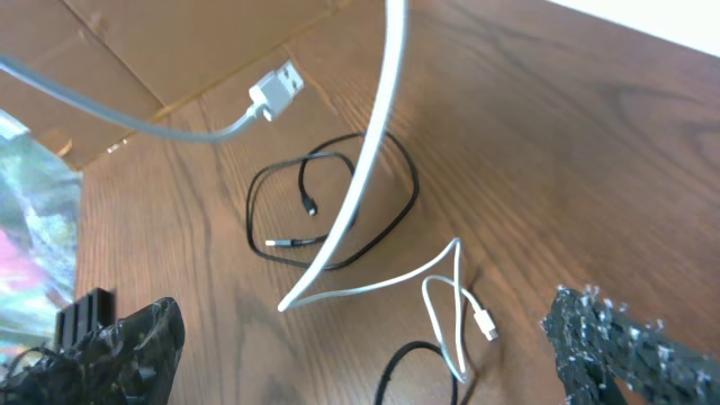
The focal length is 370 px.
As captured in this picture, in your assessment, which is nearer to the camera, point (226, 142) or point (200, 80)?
point (226, 142)

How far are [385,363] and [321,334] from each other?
7.0 centimetres

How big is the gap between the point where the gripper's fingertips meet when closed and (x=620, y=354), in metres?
0.06

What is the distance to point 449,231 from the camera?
36.7cm

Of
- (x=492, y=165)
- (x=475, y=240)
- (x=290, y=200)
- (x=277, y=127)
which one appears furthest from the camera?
(x=277, y=127)

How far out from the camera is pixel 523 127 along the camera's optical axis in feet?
1.34

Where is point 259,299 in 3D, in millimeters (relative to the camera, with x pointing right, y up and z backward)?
(-105, -107, -395)

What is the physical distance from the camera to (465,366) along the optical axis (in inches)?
11.53

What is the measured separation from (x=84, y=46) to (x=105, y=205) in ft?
0.86

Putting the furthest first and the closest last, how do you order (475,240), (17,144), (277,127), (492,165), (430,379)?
(17,144) > (277,127) > (492,165) > (475,240) > (430,379)

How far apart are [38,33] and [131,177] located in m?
0.25

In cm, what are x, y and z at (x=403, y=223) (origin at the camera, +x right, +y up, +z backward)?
(5.0, -2.4, -39.0)

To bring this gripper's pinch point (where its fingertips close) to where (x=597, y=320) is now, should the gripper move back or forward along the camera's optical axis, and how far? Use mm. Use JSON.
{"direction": "back", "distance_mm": 19}

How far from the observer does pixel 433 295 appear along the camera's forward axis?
33.4 cm

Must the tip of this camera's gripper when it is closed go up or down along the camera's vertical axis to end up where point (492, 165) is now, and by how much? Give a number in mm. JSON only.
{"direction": "up", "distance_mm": 72}

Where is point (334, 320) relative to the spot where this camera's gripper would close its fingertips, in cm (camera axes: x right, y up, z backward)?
(-2.1, -8.0, -25.8)

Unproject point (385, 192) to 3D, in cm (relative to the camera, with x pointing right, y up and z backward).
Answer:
(3.3, 0.9, -42.1)

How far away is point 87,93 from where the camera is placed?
635 mm

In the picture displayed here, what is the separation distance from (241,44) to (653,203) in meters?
0.68

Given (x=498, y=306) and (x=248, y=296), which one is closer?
(x=498, y=306)

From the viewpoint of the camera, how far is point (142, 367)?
8.0 centimetres

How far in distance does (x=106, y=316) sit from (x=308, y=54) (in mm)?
513

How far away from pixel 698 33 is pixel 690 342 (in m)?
0.34

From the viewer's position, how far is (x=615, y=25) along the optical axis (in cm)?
45.3

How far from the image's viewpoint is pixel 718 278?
0.27 metres

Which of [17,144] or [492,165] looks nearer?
[492,165]

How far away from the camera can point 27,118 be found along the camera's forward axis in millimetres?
621
